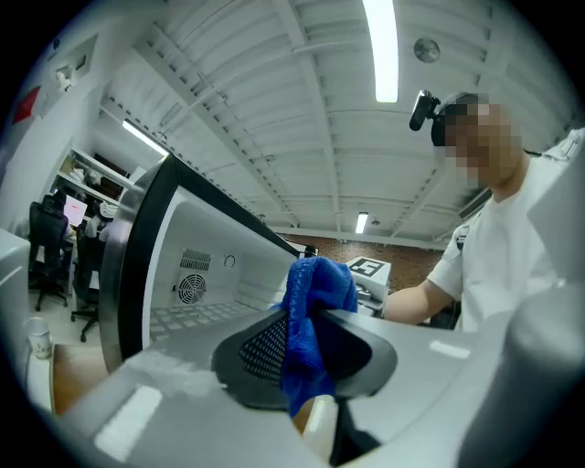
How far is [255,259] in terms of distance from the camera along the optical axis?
466mm

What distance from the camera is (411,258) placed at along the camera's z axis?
11.170 feet

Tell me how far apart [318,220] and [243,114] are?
3.338 meters

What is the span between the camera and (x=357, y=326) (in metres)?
0.068

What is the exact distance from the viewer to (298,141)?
1.766 m

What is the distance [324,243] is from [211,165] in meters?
3.783

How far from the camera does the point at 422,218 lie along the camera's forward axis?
259.6 centimetres

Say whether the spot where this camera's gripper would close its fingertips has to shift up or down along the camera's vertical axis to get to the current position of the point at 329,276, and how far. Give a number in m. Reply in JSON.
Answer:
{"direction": "up", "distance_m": 0.024}

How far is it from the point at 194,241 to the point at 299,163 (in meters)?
2.329

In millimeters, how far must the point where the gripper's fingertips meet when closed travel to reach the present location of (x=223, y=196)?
143

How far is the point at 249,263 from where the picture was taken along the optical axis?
0.468 meters

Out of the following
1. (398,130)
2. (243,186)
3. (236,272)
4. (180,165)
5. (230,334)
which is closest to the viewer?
(230,334)

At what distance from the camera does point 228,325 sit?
7.1 centimetres

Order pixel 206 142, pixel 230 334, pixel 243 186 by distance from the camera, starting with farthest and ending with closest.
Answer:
pixel 243 186
pixel 206 142
pixel 230 334

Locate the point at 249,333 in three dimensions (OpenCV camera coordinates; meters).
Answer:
(-0.027, 0.052, 0.065)

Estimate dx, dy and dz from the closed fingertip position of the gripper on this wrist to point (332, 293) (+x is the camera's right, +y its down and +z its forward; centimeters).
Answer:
(1.9, -1.1, -0.9)

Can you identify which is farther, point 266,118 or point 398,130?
point 266,118

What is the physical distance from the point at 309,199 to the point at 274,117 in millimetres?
2005

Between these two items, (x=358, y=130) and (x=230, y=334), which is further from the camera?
(x=358, y=130)

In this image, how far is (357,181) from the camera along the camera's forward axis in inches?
91.21

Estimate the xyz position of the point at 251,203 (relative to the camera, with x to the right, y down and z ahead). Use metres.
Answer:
(-1.368, -1.054, 3.964)

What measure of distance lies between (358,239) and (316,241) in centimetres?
134.4

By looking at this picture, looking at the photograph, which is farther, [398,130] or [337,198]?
[337,198]

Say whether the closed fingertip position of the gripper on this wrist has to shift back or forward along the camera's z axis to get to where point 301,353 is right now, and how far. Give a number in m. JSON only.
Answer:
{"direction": "back", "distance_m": 0.026}

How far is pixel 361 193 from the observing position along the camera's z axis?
2609 millimetres

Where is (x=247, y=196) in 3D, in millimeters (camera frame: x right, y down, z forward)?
(-1410, -1167, 3670)

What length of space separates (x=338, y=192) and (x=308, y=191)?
2.178 ft
